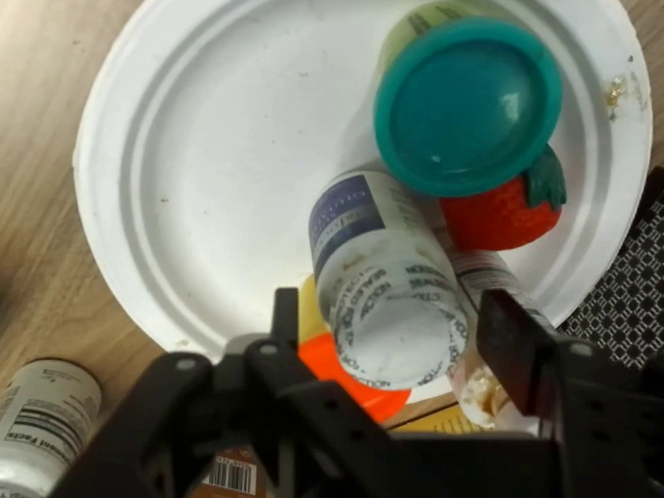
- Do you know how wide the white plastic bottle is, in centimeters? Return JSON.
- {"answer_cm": 4.3}
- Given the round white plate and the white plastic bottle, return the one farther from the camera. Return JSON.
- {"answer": "round white plate"}
